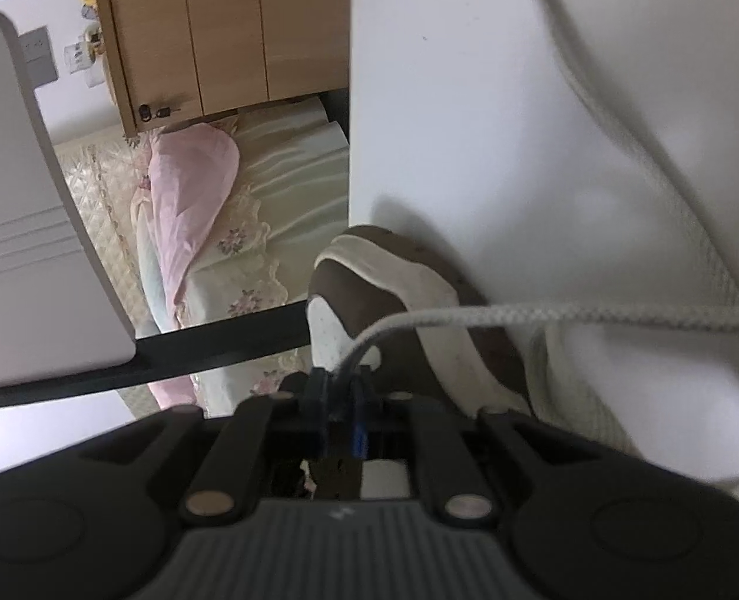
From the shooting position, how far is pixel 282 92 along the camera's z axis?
0.859m

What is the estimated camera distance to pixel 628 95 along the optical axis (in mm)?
88

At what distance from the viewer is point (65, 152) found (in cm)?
95.4

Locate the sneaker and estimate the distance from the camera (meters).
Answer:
(348, 295), 0.209 meters

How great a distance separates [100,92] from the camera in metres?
0.957

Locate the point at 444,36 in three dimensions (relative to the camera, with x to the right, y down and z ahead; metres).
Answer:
(0.030, -0.100, 0.145)

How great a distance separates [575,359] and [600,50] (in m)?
0.097

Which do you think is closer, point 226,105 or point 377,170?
point 377,170

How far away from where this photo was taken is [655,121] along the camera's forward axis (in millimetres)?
84

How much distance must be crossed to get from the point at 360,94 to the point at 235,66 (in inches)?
27.61

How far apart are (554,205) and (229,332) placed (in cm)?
30.7

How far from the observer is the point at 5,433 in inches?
63.77

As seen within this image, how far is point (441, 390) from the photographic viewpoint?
0.161m

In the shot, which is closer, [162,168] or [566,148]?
[566,148]

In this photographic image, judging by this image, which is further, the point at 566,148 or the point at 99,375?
the point at 99,375

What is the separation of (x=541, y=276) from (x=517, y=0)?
0.092 metres

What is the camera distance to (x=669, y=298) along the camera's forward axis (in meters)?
0.097

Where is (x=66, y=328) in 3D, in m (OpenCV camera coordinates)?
(-0.232, 0.026, 0.281)

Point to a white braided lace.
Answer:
(466,317)
